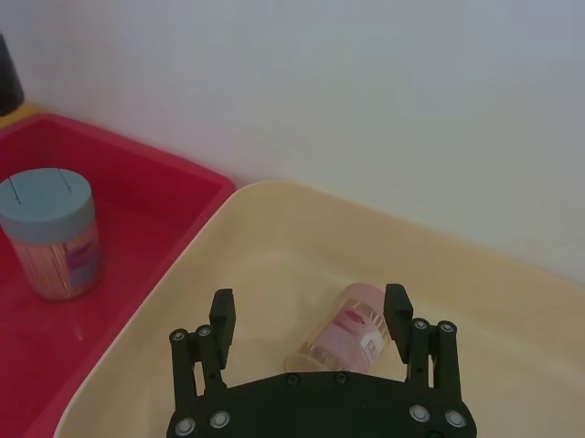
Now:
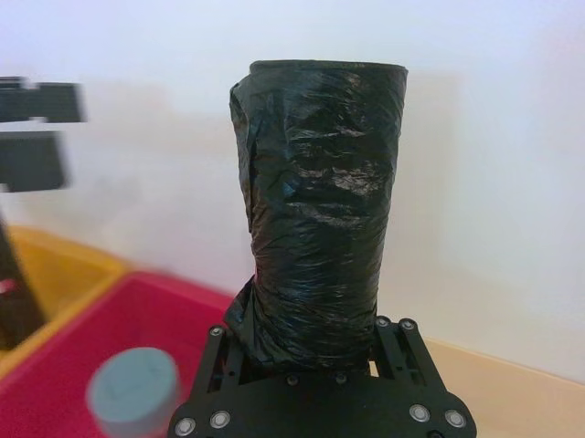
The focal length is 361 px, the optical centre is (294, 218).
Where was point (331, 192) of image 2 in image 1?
moved
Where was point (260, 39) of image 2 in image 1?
out of view
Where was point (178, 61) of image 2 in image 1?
out of view
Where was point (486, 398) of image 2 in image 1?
[382, 251]
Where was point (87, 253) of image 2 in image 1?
out of view
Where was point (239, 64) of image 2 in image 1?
out of view
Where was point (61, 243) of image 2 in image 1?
out of view
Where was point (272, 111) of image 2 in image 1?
moved
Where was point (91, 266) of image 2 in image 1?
out of view
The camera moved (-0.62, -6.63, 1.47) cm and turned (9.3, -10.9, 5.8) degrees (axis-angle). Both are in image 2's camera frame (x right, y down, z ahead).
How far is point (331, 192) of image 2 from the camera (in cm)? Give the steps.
Match in image 1: it moved, so can't triangulate
Estimated depth ≈ 9.9 cm
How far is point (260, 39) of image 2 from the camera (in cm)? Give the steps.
Match in image 1: out of view, so can't triangulate
Estimated depth ≈ 20.5 cm
